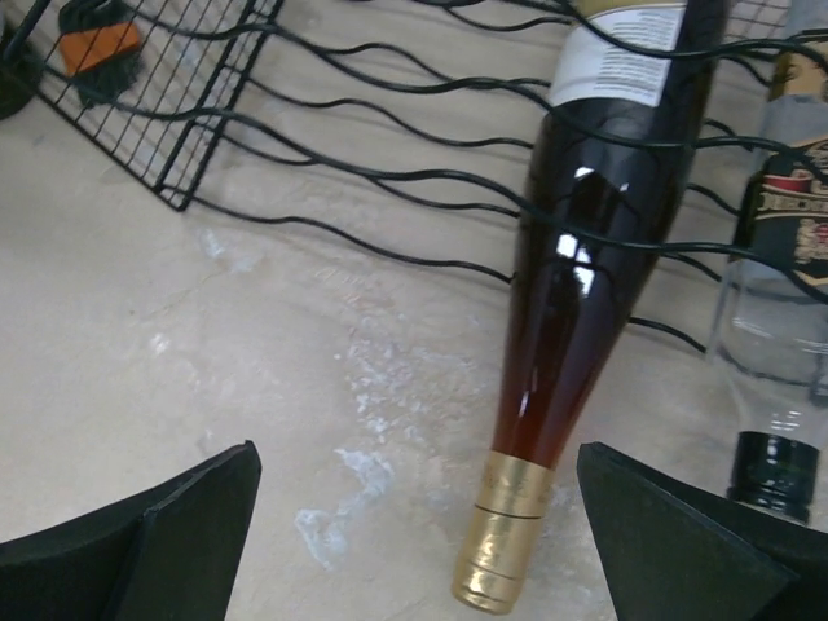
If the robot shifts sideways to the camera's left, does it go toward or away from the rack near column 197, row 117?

Toward.

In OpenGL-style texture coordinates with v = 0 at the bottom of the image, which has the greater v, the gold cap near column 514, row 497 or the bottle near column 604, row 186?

The bottle.

